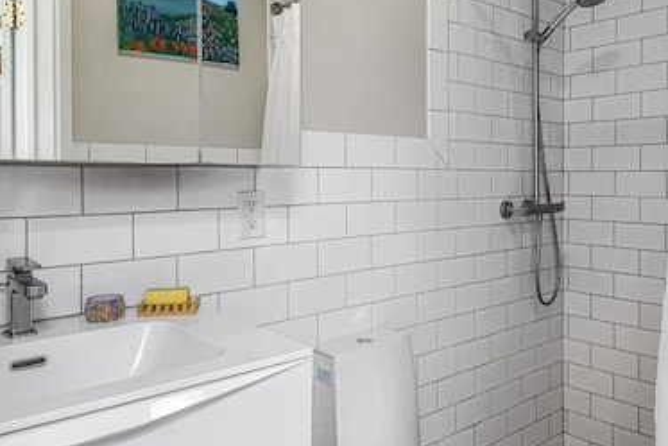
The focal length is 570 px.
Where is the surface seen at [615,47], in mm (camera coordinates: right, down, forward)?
(1216, -757, 2281)

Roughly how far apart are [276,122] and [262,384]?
0.71 meters

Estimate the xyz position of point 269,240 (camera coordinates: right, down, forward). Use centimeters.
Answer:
(-17, 4, 162)

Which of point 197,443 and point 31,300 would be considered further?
point 31,300

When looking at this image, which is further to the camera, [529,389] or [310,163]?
[529,389]

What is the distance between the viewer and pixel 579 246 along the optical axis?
8.07 feet

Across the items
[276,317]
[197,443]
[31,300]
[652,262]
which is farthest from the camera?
[652,262]

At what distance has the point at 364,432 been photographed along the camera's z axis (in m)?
1.61

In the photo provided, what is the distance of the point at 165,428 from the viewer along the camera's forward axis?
3.09 feet

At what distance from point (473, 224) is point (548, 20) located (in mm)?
1029

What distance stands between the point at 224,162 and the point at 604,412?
200 centimetres

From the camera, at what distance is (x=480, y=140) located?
2.14m

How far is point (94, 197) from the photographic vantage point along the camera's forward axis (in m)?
1.31

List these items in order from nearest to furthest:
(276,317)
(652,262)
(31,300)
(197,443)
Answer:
(197,443), (31,300), (276,317), (652,262)

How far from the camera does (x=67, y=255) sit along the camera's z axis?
129 centimetres

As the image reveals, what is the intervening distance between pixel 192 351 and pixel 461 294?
1209mm

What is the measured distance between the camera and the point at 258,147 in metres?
1.47

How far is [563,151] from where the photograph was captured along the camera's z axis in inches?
98.4

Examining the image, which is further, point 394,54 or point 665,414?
point 394,54

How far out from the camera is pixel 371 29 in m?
1.78

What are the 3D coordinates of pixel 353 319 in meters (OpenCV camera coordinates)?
(0.07, 0.30, 1.82)

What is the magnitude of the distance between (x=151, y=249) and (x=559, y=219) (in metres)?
1.82

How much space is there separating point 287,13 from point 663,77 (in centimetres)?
158
